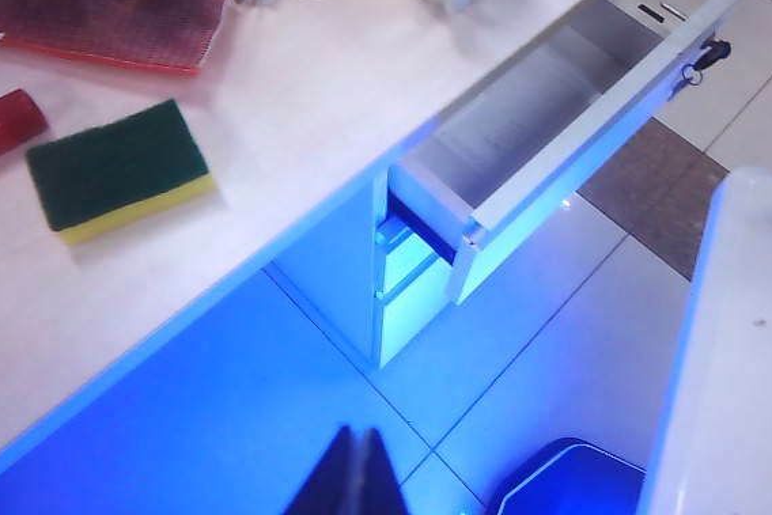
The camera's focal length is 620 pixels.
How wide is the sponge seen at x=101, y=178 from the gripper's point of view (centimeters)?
approx. 6.9 centimeters
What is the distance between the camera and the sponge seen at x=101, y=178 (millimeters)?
approx. 407 millimeters
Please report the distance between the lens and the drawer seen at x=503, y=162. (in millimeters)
approx. 666 millimeters
